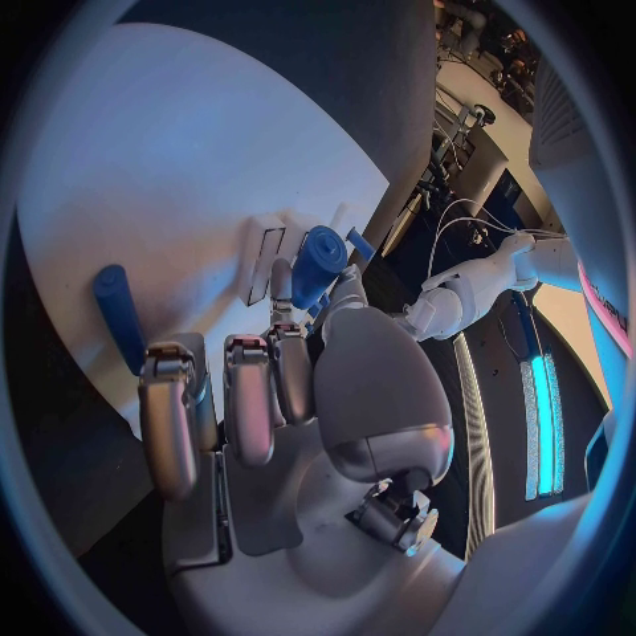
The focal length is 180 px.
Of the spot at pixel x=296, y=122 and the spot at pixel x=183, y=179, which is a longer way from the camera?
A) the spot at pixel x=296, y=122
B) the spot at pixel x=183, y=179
A) the spot at pixel x=296, y=122
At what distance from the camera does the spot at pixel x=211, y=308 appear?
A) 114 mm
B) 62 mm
A) 114 mm
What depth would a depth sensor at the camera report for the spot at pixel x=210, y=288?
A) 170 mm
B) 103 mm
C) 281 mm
B) 103 mm
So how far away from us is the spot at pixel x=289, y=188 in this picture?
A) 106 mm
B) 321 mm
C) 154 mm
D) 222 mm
A) 106 mm
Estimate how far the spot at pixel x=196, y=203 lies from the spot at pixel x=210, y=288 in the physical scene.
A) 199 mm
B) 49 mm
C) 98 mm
B) 49 mm
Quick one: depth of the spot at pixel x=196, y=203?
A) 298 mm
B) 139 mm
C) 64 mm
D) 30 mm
C) 64 mm
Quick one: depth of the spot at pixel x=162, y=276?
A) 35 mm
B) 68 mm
B) 68 mm
